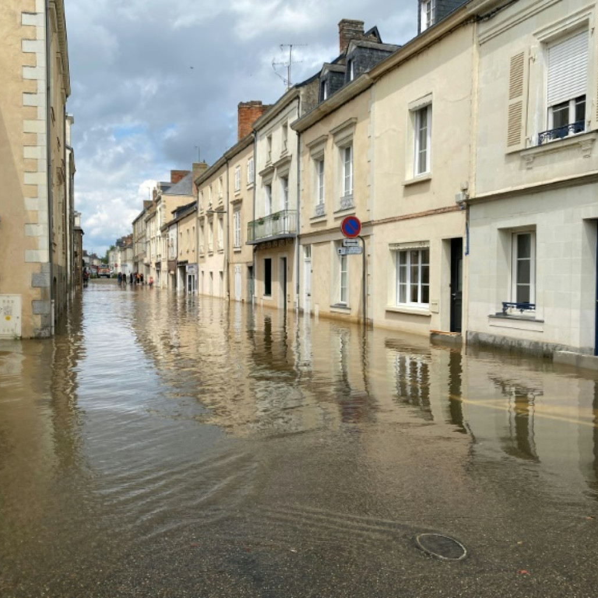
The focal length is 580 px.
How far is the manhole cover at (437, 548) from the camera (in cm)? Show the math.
Opposite edges: (414, 539), (467, 554)
Actual span ≈ 29.7 cm
Span in the image = √((467 - 414)² + (554 - 539)²) = 55 px
Depth = focal length × actual span / span in the image = 580 × 29.7 / 55 = 313.2 cm
